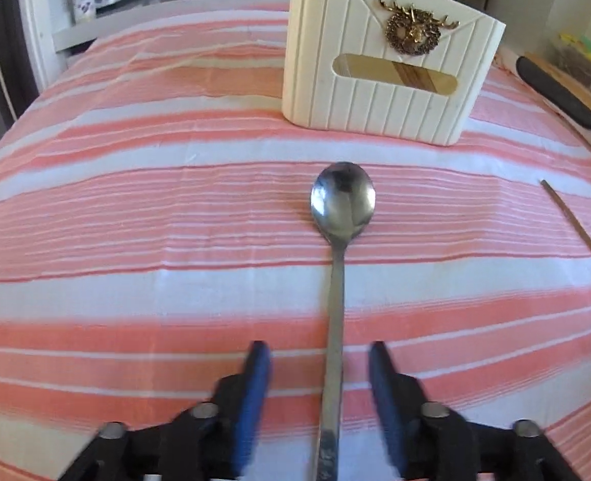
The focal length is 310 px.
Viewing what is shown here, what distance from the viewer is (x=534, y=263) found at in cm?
17.2

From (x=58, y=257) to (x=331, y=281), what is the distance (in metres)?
0.162

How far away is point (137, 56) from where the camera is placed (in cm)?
37.0

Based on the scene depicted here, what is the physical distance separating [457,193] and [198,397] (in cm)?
20.9

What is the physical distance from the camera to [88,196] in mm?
182

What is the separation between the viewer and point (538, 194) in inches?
8.91

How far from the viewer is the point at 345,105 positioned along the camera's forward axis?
22.4 cm

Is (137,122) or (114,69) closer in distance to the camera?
(137,122)

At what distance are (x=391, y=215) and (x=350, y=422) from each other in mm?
122

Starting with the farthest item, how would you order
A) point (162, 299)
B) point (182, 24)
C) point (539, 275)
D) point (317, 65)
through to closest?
point (182, 24)
point (317, 65)
point (539, 275)
point (162, 299)

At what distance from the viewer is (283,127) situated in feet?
0.792

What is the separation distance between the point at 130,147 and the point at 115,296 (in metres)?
0.132

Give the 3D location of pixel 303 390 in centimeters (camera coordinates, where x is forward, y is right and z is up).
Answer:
(11.9, 0.3, -6.1)

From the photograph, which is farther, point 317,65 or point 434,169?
point 434,169

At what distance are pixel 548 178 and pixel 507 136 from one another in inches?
2.76

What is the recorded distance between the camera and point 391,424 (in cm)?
7.5

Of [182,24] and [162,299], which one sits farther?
[182,24]

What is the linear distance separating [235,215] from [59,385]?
0.132 m

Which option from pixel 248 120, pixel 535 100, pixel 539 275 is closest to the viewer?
pixel 539 275

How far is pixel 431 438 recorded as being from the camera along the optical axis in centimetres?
6.3

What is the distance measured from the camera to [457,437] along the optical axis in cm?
5.9

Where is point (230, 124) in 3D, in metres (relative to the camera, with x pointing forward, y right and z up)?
(0.238, -0.052, 0.093)

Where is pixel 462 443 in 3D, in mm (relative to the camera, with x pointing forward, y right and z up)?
(56, 39, -48)
